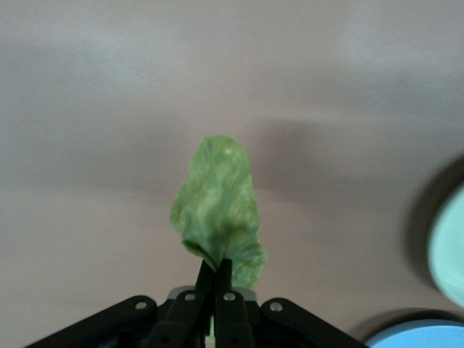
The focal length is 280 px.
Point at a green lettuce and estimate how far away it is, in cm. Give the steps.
Position in the image: (214, 217)
Edges: (171, 223), (257, 206)
Apparent size = sqrt((257 - 171)**2 + (223 - 206)**2) = 88 px
Physical size ~ 4.6 cm
Depth = focal length * physical size / apparent size = 280 * 4.6 / 88 = 14.6 cm
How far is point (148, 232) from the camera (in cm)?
32.1
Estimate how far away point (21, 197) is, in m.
0.31
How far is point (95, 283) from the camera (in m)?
0.35
